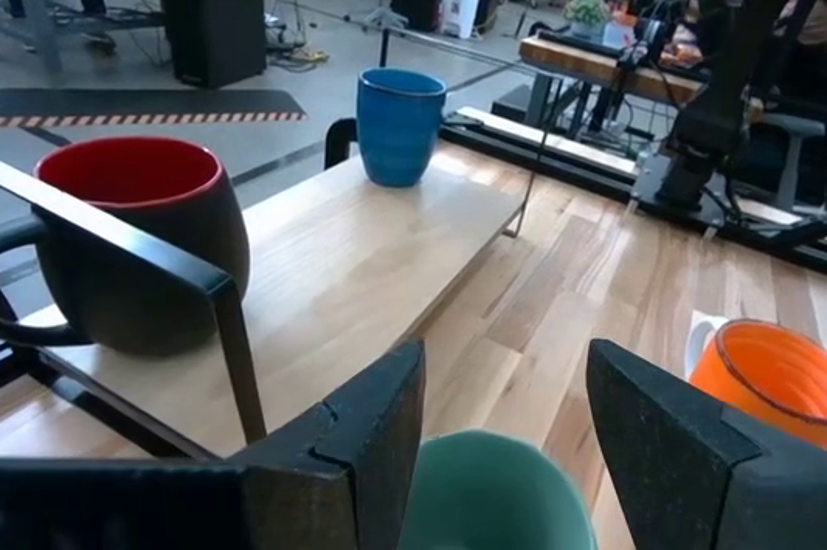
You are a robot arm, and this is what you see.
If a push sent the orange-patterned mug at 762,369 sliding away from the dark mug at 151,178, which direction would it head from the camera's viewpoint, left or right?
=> Right.
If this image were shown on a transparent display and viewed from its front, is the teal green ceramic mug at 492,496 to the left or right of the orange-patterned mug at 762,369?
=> Left.
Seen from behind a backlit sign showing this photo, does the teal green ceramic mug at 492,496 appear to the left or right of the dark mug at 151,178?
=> Left.
